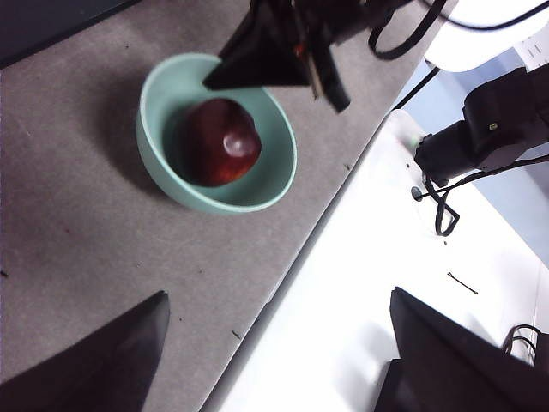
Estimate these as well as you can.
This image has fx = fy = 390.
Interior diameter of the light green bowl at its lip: 11.2 cm
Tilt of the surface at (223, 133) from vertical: 65 degrees
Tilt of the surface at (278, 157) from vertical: 26 degrees
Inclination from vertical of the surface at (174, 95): 32 degrees
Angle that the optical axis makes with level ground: 53 degrees
